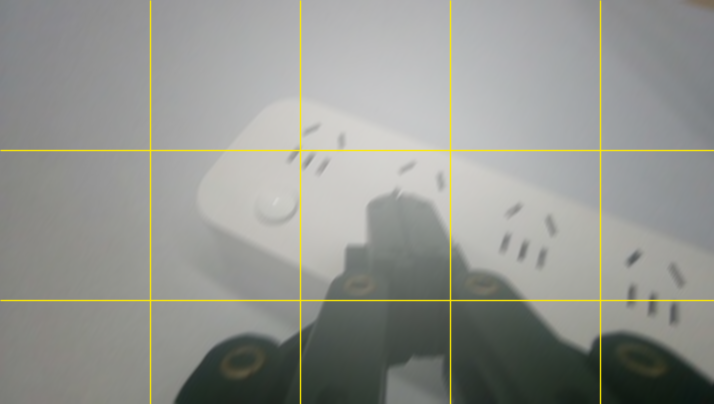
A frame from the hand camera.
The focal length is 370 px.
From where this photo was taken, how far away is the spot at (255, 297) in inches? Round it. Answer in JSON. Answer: {"answer_in": 6}
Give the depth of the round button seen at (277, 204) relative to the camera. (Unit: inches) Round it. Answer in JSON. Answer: {"answer_in": 5}
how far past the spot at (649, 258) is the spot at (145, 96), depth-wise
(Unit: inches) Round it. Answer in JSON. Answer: {"answer_in": 3}
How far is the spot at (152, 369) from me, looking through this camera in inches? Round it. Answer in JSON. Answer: {"answer_in": 5}
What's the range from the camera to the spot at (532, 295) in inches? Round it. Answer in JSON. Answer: {"answer_in": 5}
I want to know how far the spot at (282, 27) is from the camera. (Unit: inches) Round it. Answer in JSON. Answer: {"answer_in": 9}
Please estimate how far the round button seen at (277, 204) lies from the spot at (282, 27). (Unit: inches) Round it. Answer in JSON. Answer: {"answer_in": 6}
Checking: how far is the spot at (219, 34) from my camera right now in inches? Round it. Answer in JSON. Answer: {"answer_in": 9}
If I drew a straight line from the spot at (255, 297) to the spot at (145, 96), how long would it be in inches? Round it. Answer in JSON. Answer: {"answer_in": 5}
